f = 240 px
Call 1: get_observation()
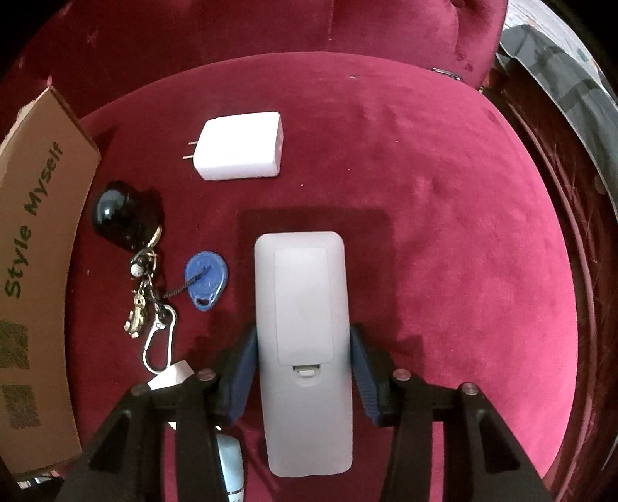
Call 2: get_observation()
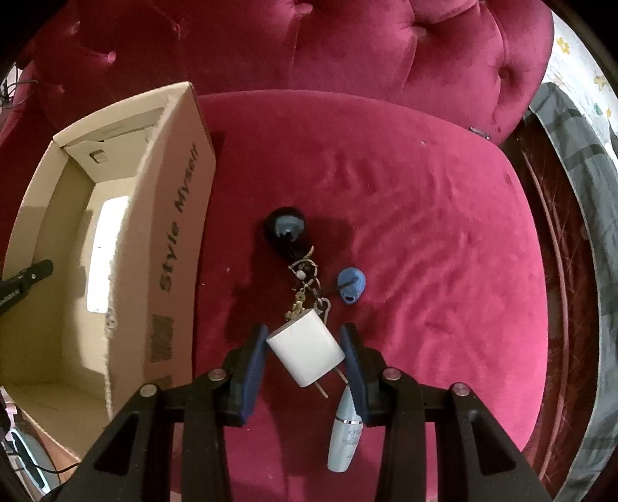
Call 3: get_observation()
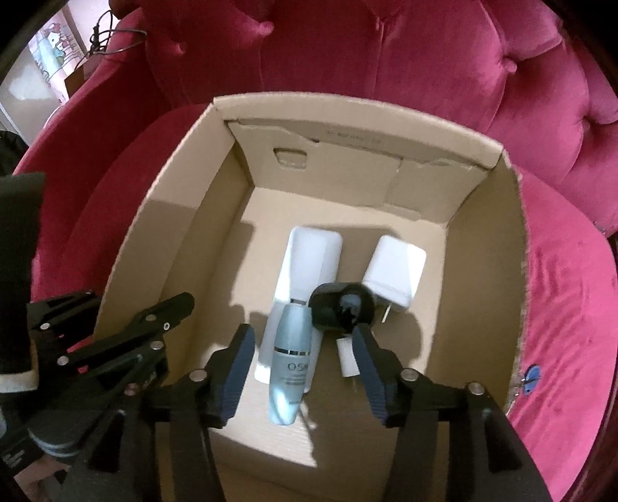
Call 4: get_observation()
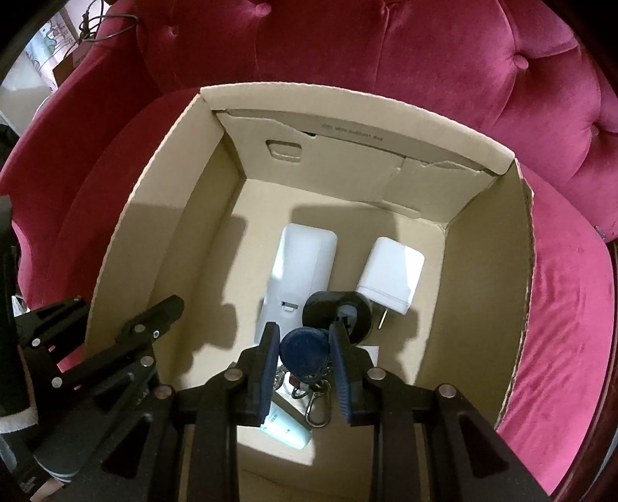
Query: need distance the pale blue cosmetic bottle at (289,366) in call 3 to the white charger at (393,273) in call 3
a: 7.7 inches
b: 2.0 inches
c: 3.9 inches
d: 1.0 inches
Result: c: 3.9 inches
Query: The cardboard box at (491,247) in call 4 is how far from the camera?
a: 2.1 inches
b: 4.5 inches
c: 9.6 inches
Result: b: 4.5 inches
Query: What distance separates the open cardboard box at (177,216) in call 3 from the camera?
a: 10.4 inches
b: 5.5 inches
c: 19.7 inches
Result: b: 5.5 inches
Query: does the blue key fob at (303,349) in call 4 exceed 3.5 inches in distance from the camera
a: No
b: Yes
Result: b: Yes
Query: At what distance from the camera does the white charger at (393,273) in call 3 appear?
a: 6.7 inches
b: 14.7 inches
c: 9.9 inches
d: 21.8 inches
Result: a: 6.7 inches
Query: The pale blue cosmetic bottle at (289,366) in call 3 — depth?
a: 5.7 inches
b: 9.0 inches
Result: a: 5.7 inches
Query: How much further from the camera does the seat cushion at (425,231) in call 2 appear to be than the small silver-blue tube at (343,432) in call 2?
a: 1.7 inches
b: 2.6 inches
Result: b: 2.6 inches
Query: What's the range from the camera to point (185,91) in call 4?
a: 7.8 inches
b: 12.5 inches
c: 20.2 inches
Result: b: 12.5 inches
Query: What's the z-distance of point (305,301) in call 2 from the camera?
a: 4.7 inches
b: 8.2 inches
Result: b: 8.2 inches
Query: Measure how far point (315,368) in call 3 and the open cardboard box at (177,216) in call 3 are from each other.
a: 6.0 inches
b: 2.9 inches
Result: a: 6.0 inches
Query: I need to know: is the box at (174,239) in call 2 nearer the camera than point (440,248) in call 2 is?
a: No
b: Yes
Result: b: Yes
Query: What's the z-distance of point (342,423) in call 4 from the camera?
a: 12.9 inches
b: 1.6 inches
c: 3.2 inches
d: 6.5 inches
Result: d: 6.5 inches
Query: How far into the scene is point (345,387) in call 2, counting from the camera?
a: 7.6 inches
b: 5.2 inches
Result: a: 7.6 inches
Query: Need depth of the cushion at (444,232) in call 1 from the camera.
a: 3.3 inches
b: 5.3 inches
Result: b: 5.3 inches
